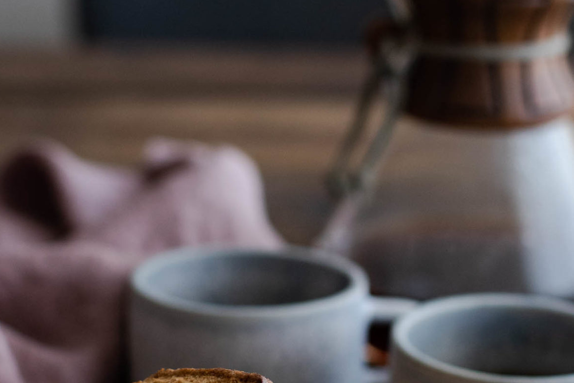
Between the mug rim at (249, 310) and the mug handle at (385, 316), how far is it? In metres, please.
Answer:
about 0.071 m
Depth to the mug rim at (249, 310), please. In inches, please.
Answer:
about 23.0 in
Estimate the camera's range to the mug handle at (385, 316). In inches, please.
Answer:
about 25.0 in
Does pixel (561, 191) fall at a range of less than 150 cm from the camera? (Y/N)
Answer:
Y
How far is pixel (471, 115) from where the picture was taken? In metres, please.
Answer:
about 0.638 m
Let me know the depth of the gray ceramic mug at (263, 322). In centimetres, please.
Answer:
about 57.8 cm
